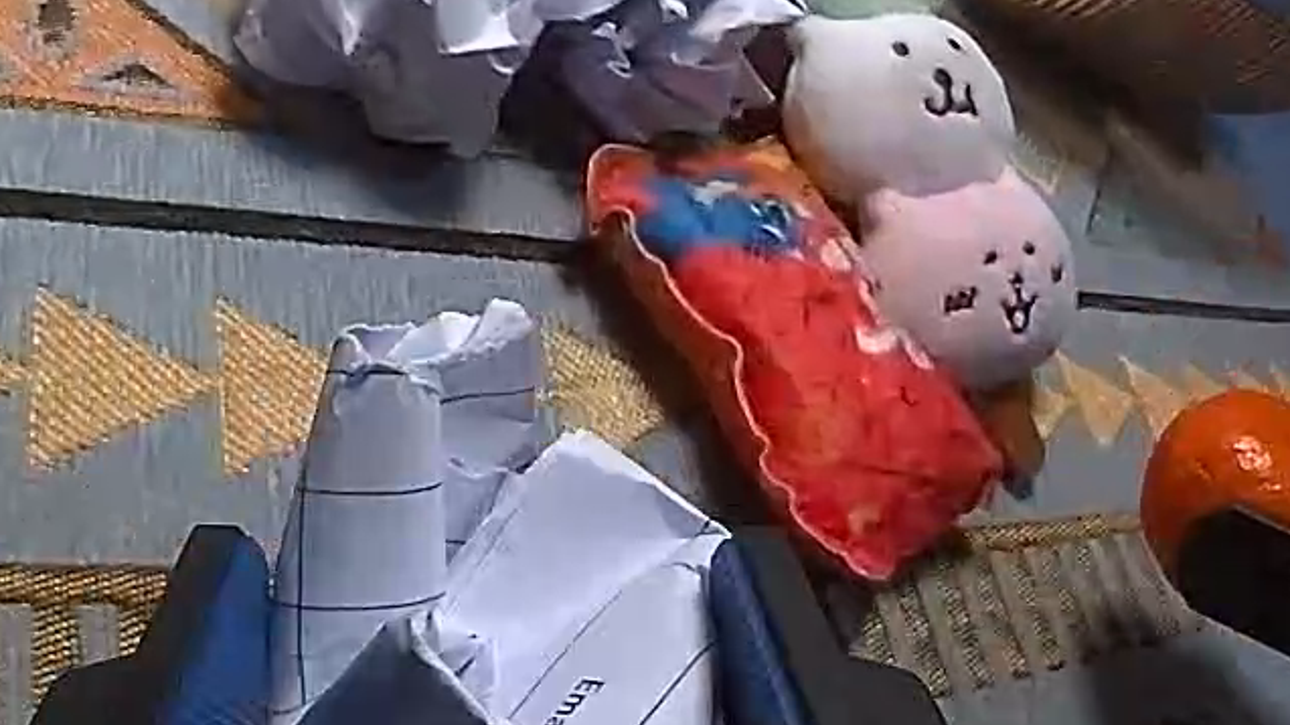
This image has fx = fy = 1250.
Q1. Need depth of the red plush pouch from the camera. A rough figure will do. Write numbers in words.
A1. Twenty centimetres

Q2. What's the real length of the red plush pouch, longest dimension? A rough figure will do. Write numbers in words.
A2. Eight centimetres

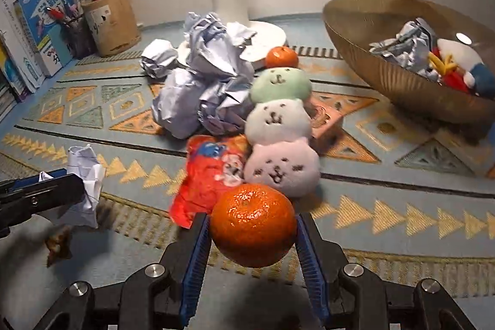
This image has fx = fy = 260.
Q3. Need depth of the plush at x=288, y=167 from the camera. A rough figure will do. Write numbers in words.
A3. Seventeen centimetres

